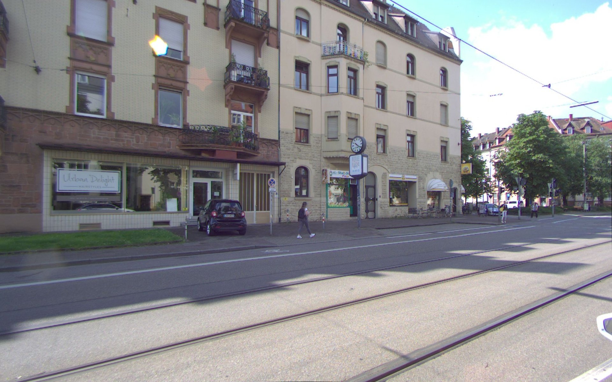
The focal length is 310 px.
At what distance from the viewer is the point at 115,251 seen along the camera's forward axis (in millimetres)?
9388

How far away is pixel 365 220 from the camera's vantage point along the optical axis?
67.8ft

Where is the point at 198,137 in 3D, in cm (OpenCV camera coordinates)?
(-598, -293, 1702)

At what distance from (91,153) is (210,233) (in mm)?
6839

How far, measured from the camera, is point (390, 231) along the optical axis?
16.8m

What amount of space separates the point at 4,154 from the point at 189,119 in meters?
7.64

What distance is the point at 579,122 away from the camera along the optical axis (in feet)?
232

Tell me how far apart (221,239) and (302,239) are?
3.25 m

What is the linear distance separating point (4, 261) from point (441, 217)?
2530cm

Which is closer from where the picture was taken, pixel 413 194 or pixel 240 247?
pixel 240 247

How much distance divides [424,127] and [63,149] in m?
26.5

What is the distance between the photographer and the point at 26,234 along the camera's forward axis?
35.9 feet

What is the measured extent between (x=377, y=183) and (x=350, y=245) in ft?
49.1

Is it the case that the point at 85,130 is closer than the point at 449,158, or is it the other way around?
the point at 85,130

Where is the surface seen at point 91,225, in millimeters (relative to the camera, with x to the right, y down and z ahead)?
(-9941, 1417, 14382)

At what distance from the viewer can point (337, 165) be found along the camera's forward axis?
2269cm

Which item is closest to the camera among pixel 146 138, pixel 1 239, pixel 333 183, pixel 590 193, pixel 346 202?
pixel 1 239

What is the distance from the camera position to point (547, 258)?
7.96 metres

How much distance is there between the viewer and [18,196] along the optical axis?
13019 millimetres

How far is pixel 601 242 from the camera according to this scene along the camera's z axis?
10997mm

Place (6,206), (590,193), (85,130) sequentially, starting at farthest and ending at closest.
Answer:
1. (590,193)
2. (85,130)
3. (6,206)

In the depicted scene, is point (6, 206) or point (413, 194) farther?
point (413, 194)

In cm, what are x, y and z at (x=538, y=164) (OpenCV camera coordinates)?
(3024, -365, 4120)
